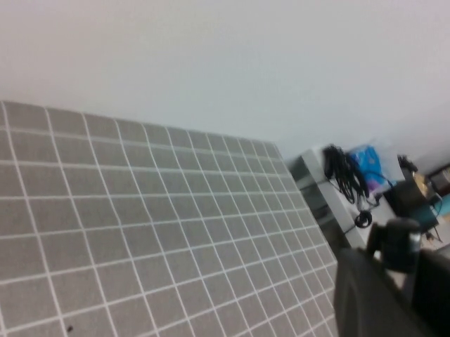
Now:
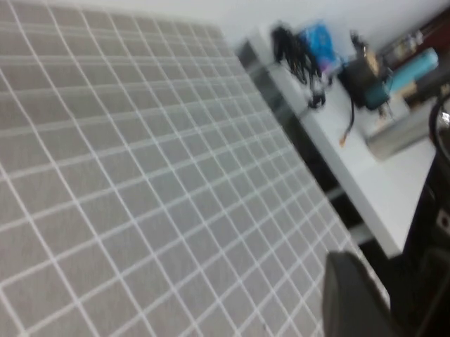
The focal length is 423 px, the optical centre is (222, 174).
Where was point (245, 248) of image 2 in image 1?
out of view
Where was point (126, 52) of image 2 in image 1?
[197, 163]
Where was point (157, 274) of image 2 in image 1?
out of view
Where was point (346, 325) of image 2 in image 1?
on the gripper
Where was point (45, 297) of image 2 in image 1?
out of view
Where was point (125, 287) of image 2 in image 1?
out of view
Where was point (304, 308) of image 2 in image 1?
out of view
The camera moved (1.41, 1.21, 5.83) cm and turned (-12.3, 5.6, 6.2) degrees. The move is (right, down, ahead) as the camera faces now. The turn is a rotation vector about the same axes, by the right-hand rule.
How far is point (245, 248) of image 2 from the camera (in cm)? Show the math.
Same point in image 1: out of view, so can't triangulate
Depth by eye ≈ 47.5 cm
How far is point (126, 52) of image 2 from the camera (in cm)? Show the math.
Same point in image 1: (197, 163)
Lens distortion: small
Without the rotation = (197, 163) rotated by (12.3, -5.6, -6.2) degrees = (148, 75)
Shift in y = 75 - 52 = 23 px
Pixels from centre = 75 - 174 = -99 px
Depth = (focal length × move down - pixels from centre × move ahead) / shift = (423 × 1.21 - (-99) × 5.83) / 23 = (511.83 - (-577.17)) / 23 = 1089 / 23 = 47.3 cm
